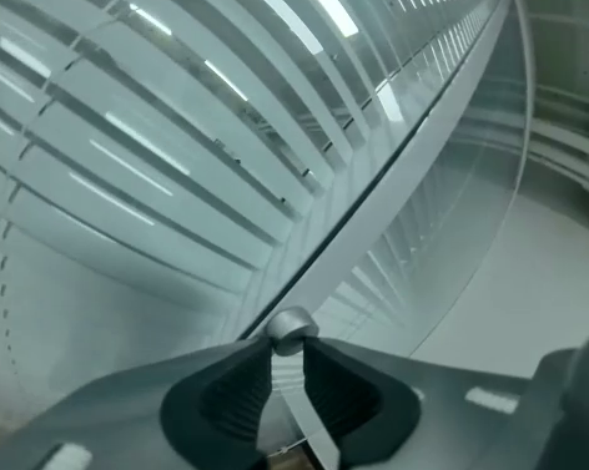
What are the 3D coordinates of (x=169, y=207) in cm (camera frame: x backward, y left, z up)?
(-8.1, 6.1, 1.4)

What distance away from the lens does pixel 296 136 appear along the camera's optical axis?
0.320 feet

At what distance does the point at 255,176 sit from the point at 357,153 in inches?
2.63

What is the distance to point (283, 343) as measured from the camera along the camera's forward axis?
10.6 cm

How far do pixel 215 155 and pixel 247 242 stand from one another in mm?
51

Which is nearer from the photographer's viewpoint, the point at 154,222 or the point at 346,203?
the point at 154,222

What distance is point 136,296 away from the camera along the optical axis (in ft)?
0.329

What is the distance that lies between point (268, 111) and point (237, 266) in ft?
0.289

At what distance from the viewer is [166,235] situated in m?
0.085

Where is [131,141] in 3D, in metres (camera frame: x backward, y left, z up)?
(-0.063, 0.070, 0.042)

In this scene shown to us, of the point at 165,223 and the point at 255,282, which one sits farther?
the point at 255,282

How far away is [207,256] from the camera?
0.328 ft

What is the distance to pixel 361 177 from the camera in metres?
0.104

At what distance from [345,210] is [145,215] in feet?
0.334

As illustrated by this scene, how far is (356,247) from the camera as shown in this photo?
4.22 inches

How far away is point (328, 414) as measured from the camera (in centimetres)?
7.0

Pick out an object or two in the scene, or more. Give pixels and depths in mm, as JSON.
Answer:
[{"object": "small round knob", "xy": [288, 330], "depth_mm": 105}]
